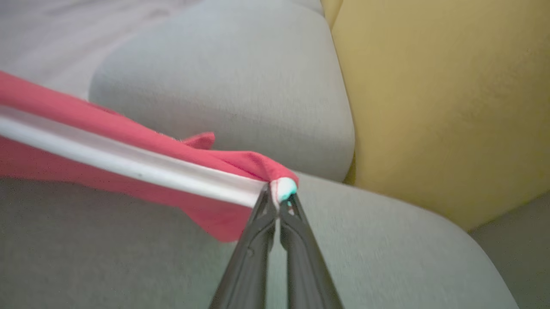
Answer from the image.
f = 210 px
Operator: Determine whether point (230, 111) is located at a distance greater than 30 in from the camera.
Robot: No.
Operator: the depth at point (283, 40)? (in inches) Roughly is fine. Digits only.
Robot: 24
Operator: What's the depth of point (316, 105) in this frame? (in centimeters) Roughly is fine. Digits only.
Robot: 45
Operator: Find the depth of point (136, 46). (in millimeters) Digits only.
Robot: 417
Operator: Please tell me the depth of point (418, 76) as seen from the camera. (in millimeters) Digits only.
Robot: 380
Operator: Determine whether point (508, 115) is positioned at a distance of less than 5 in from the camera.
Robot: No.
